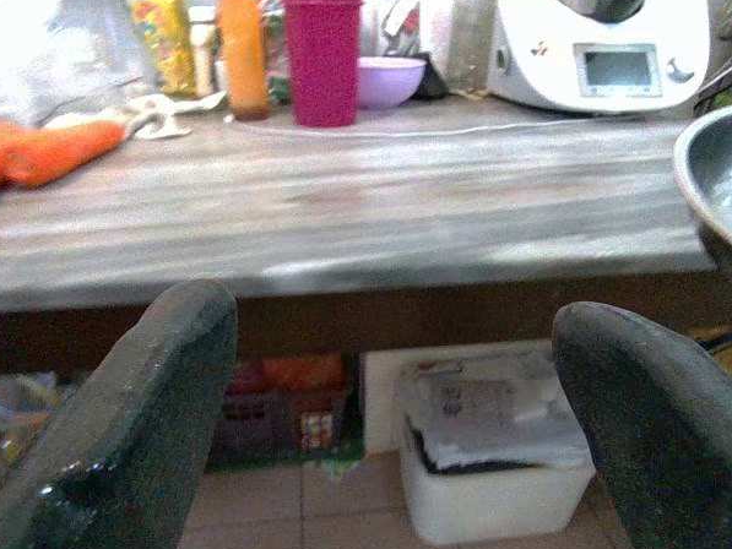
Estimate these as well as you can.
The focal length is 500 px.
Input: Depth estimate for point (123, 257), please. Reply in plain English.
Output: Roughly 31.5 cm.
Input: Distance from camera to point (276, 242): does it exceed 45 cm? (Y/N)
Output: N
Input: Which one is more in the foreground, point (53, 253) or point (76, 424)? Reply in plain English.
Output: point (76, 424)
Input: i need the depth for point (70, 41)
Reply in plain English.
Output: Approximately 65.9 cm.
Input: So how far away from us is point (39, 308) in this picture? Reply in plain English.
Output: It's 29.4 cm away.
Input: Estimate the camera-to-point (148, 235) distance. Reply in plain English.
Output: 34.3 cm from the camera.
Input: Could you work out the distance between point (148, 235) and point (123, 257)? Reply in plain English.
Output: Around 3.2 cm.
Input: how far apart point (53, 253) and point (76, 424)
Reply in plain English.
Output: ~31.1 cm
